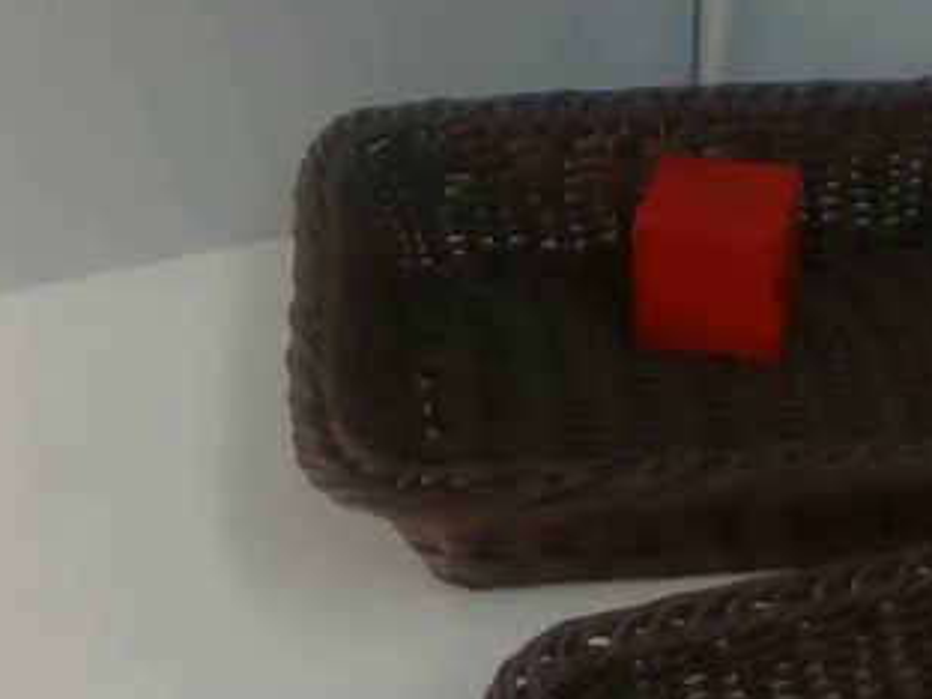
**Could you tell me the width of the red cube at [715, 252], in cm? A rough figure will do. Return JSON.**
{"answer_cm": 5}

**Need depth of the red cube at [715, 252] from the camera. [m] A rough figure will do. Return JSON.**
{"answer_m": 0.59}

